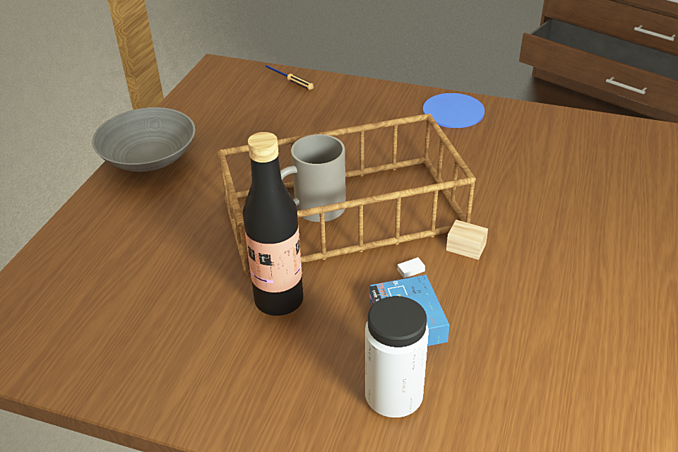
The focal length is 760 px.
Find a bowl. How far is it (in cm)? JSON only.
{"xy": [144, 138], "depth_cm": 118.5}
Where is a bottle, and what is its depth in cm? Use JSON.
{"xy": [272, 232], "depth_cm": 81.9}
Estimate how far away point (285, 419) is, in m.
0.795
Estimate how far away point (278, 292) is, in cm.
88.0
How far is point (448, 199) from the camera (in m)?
1.053
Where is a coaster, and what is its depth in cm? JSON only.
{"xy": [454, 110], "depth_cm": 123.2}
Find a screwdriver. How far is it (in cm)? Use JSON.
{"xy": [295, 79], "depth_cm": 130.4}
